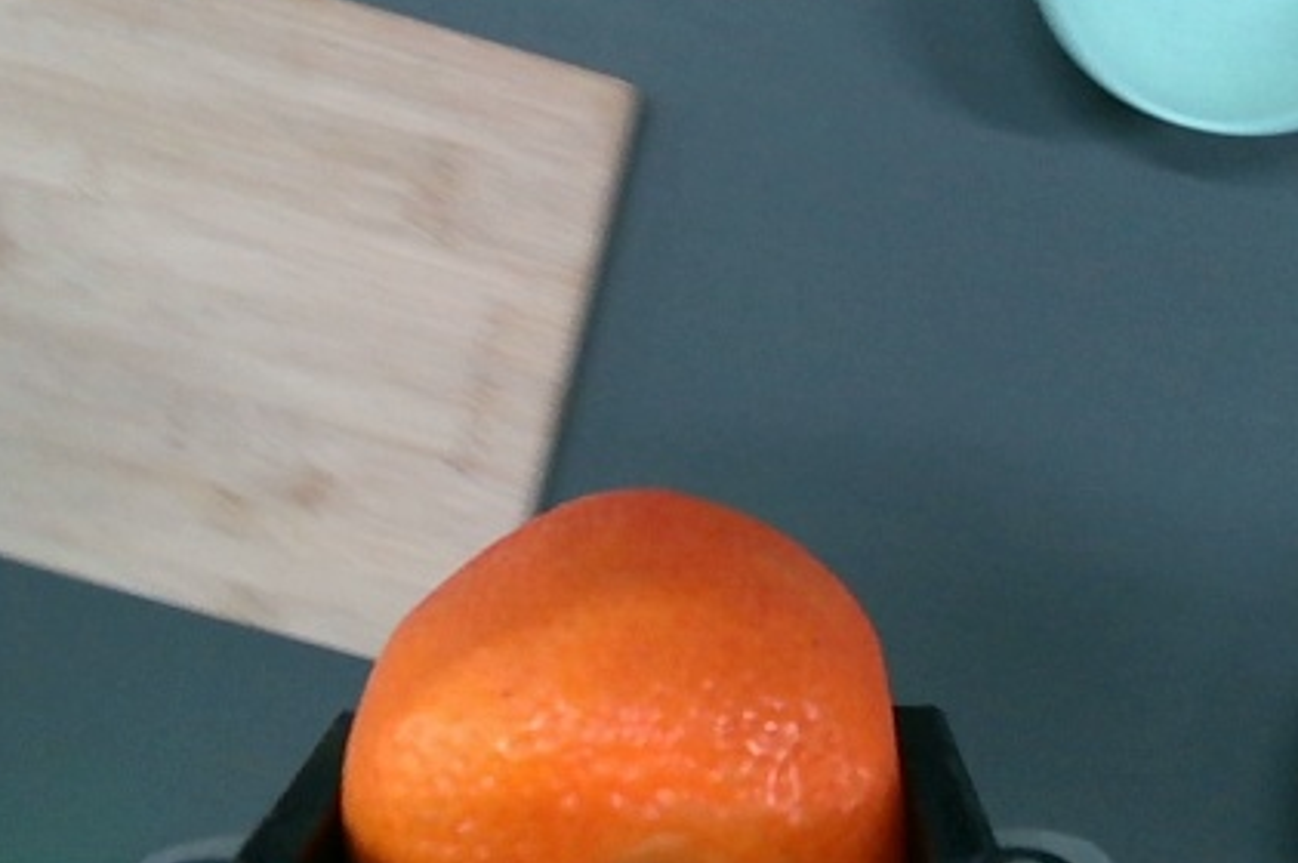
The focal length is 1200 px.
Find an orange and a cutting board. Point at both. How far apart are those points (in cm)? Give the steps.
Orange: at (624, 772), depth ≈ 11.5 cm
Cutting board: at (158, 272), depth ≈ 42.6 cm
Gap in the image plane ≈ 20.4 cm
Depth gap = 42.6 - 11.5 = 31.1 cm
Distance = √(gap in the image plane² + depth gap²) = √(20.4² + 31.1²) = 37.2 cm
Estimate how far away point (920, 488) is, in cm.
44.5
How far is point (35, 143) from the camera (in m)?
0.417
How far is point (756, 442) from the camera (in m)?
0.443
